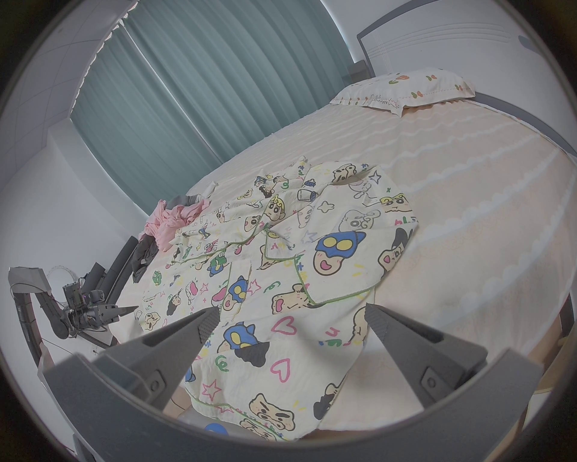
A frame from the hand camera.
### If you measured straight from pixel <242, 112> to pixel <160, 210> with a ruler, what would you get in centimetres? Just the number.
122

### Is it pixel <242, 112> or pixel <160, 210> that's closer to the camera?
pixel <160, 210>

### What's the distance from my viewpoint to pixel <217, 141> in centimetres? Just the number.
139

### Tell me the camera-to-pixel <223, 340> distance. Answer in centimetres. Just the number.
15

